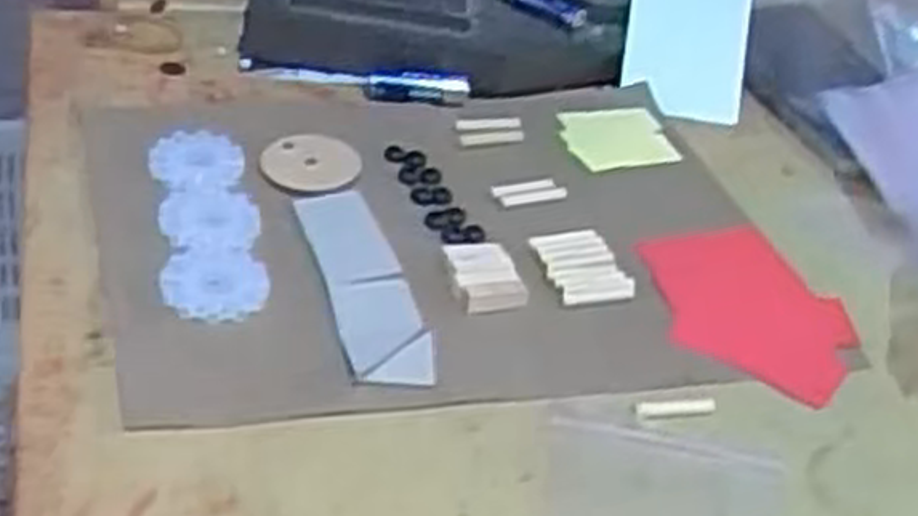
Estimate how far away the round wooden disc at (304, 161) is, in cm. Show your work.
Edges: (258, 163), (362, 163)
True size ≈ 4.5 cm
Apparent size = 362 − 258 = 104 px
Focal length ≈ 1280 px
Depth = focal length × true size / apparent size = 1280 × 4.5 / 104 = 55.4 cm
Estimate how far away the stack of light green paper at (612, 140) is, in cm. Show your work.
Edges: (557, 117), (682, 158)
True size ≈ 6.2 cm
Apparent size = √((682 − 557)² + (158 − 117)²) = 132 px
Depth = focal length × true size / apparent size = 1280 × 6.2 / 132 = 60.1 cm
